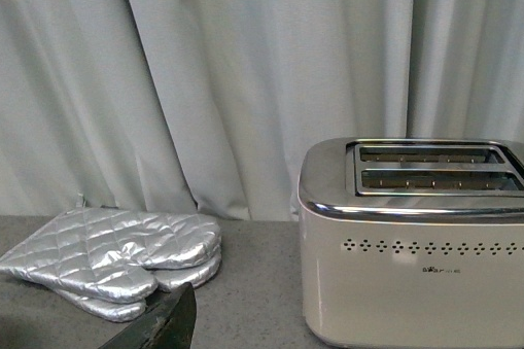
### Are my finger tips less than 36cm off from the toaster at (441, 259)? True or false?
True.

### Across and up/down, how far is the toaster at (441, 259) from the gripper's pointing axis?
Right by 9.0cm, down by 14.4cm.

